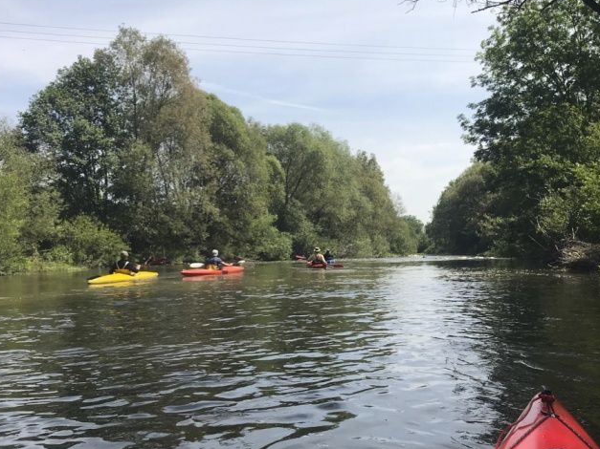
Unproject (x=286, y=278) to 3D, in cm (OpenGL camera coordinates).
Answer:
(-62, -252, -2610)

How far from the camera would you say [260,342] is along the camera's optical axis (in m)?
9.98

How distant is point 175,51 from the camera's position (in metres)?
43.9

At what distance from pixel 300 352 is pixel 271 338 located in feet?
4.41

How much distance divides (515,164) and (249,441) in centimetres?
3354

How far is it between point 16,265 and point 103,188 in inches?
515

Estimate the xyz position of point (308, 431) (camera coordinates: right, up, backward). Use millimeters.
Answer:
(83, -1996, -5341)

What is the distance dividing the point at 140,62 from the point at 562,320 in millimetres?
39464

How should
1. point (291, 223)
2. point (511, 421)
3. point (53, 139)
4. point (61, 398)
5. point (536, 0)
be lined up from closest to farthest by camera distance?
point (511, 421), point (61, 398), point (536, 0), point (53, 139), point (291, 223)

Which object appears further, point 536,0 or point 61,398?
point 536,0

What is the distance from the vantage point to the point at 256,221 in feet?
160

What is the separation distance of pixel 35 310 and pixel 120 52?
33.5 meters

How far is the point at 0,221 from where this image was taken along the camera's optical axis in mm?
33324

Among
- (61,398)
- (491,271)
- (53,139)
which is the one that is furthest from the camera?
(53,139)

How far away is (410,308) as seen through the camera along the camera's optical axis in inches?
579

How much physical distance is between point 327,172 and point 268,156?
6.39m

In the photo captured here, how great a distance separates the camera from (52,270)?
37564 mm

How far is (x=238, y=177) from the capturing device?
155 ft

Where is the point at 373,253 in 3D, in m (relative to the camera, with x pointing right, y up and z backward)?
(8.70, -3.47, -66.06)

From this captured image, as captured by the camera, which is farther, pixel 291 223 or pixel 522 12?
pixel 291 223

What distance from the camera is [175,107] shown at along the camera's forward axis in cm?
4341

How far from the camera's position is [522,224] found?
37.1 metres
